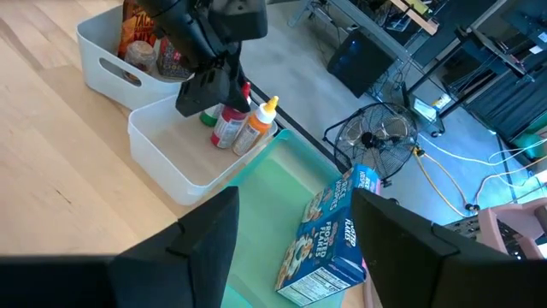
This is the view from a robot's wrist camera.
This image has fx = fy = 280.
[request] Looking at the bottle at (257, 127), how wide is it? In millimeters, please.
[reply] about 33 mm
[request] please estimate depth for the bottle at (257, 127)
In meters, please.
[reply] about 0.404 m
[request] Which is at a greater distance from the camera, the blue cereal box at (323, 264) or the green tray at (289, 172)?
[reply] the green tray
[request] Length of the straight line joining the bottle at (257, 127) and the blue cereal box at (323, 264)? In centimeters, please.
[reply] about 20.8 cm
